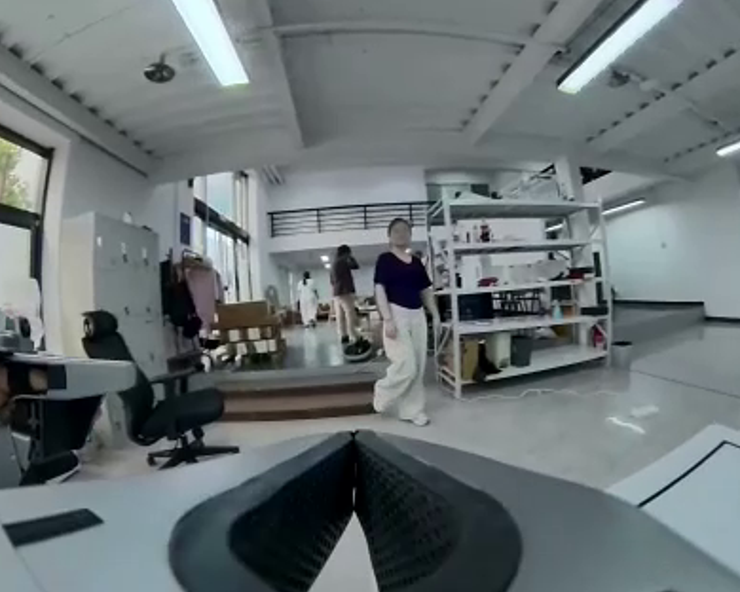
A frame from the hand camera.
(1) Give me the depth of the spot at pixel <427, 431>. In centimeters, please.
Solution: 205
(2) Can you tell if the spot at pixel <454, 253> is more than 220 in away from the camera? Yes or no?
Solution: No
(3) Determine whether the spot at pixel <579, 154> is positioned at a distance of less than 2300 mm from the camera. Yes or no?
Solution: No
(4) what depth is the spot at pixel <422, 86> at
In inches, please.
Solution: 91
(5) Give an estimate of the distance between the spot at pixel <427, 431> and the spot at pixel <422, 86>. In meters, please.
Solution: 2.98
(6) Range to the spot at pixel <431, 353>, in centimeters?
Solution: 345
